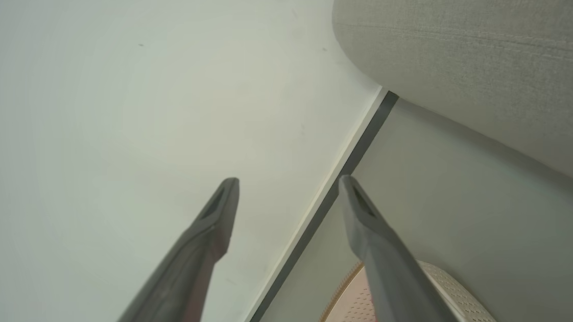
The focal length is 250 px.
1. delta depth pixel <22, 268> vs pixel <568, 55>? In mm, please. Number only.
492
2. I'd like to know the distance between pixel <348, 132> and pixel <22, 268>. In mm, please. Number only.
932
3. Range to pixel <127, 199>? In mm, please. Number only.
611
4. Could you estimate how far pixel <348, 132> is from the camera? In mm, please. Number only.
676
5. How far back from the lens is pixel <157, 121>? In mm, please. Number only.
548
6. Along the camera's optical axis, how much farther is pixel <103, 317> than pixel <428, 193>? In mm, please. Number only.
259
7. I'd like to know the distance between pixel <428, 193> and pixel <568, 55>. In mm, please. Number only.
415
